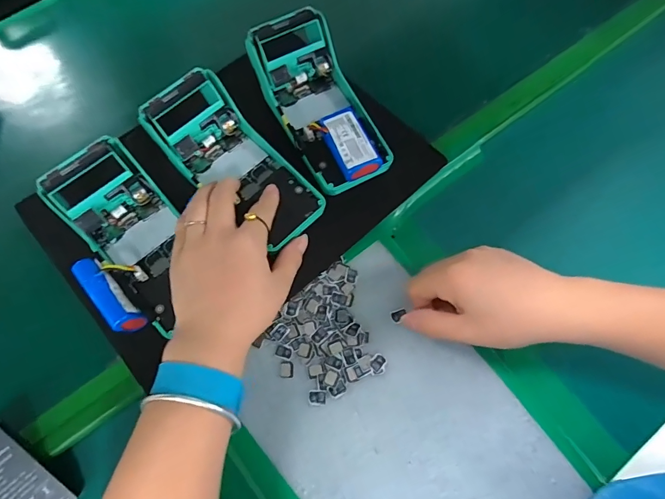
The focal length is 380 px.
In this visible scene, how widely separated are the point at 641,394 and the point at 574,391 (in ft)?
0.168

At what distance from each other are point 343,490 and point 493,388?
151mm

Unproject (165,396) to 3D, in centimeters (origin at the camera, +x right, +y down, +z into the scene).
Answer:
(-10.6, 9.4, 23.5)

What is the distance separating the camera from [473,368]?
33.2cm

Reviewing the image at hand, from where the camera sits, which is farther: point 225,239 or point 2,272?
point 2,272

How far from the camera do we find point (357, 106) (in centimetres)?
39.1

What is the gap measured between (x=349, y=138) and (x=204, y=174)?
5.51 inches

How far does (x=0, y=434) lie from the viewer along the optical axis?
0.925 ft

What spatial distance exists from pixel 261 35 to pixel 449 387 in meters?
0.357

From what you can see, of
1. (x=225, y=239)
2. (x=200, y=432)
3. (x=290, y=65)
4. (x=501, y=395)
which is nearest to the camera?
(x=200, y=432)

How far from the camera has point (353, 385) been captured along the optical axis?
1.072 feet

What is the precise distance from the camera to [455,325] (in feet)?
0.972

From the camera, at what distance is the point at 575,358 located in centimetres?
33.9

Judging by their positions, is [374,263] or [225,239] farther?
[374,263]

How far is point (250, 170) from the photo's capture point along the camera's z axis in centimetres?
37.1

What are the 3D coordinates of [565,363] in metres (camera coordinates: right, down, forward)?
(0.204, 0.101, 0.339)

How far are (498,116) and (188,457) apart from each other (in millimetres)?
421

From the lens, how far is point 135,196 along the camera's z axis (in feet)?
1.106

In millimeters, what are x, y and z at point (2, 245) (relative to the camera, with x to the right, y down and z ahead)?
(-384, -4, 437)

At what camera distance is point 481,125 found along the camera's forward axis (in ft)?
1.362

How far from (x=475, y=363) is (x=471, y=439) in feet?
0.205

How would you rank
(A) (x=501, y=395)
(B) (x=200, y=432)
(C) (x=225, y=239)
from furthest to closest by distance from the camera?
(A) (x=501, y=395)
(C) (x=225, y=239)
(B) (x=200, y=432)

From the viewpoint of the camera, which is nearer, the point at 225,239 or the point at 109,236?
the point at 225,239
